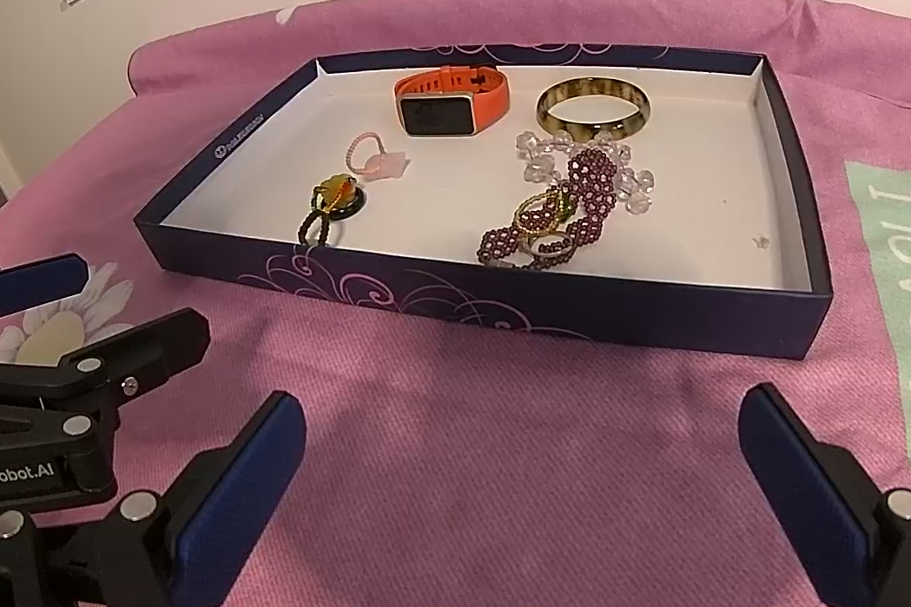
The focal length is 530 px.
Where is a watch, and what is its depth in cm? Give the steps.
Position in the image: (455, 98)
Edges: (396, 101), (509, 101)
Size in the image = 509 − 396 = 113 px
Actual size ≈ 6.2 cm
Distance from the camera = focal length × actual size / size in the image = 530 × 6.2 / 113 = 29.1 cm
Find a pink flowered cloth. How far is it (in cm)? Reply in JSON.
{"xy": [523, 552], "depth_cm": 12.5}
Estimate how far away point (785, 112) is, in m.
0.22
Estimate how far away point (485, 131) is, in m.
0.28
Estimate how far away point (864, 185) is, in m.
0.22
